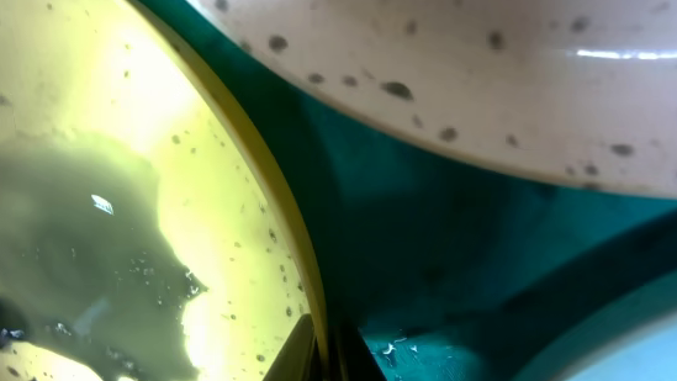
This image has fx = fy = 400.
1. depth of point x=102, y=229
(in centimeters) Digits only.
11.0
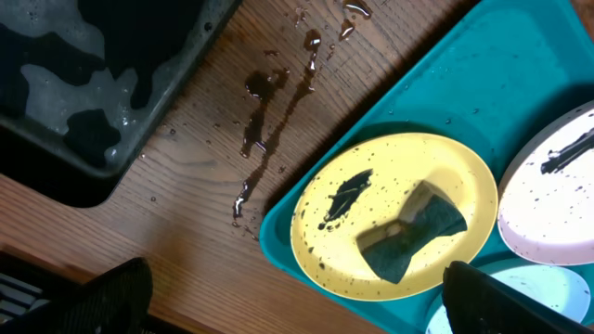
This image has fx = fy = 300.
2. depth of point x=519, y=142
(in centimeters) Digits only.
25.8
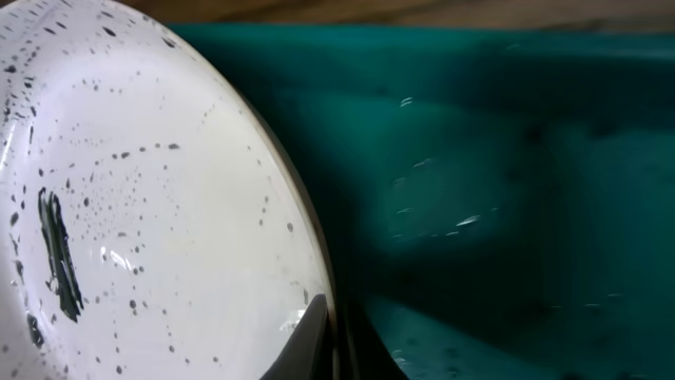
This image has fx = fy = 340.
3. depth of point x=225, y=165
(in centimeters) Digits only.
10.4
